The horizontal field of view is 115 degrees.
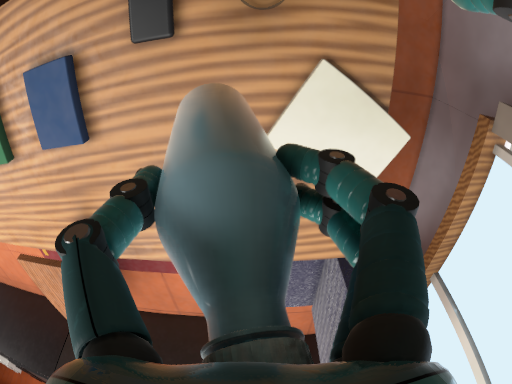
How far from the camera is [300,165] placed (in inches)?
4.23

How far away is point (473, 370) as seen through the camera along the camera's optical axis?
55.4 centimetres

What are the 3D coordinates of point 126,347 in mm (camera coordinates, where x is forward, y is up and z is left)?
(44, -34, 29)

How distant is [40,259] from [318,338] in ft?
4.87

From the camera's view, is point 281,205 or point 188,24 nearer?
point 281,205

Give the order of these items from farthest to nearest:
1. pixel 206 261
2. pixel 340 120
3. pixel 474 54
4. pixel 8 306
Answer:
pixel 8 306
pixel 474 54
pixel 340 120
pixel 206 261

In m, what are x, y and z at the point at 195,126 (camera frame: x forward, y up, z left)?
(0.123, 0.033, 0.031)

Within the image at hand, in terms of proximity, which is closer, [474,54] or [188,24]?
[188,24]

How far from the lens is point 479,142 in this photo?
0.62 m

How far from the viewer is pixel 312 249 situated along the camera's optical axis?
51.2 cm

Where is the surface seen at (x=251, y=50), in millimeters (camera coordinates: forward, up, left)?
(306, 190, 6)

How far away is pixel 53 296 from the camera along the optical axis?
1189 mm

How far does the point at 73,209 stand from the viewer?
1.471 ft

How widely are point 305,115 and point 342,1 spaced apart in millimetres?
177

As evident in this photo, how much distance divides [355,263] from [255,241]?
0.147 feet

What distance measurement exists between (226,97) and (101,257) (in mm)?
133

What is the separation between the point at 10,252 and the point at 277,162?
9.926 feet

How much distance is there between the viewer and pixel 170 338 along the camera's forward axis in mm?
1814

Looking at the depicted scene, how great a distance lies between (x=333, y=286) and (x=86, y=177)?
737mm

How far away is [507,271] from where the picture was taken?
54.3cm

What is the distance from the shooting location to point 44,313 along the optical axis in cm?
188.0

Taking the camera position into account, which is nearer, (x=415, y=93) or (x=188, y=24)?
(x=188, y=24)

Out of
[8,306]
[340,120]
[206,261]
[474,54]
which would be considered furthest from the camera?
[8,306]
